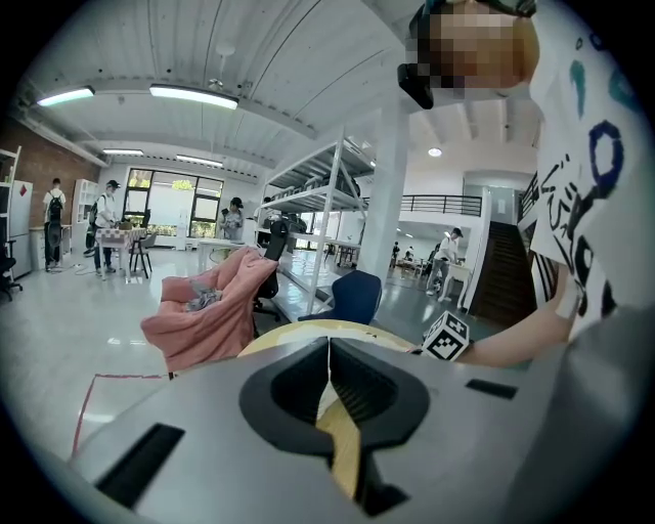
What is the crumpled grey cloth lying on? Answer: The crumpled grey cloth is lying on the pink armchair.
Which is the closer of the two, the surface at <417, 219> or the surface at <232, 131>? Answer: When the surface at <417, 219> and the surface at <232, 131> are compared by distance to the camera, the closer is the surface at <232, 131>.
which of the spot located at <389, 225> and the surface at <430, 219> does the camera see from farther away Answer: In this photo, of the spot located at <389, 225> and the surface at <430, 219>, the more distant one is the surface at <430, 219>.
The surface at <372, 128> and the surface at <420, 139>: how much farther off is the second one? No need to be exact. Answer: Depth-wise, the surface at <420, 139> exceeds the surface at <372, 128> by 2.7 m.
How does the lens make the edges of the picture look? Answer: Curved and dark, like a fisheye view.
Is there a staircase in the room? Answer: Yes, there is a dark staircase on the right side of the room.
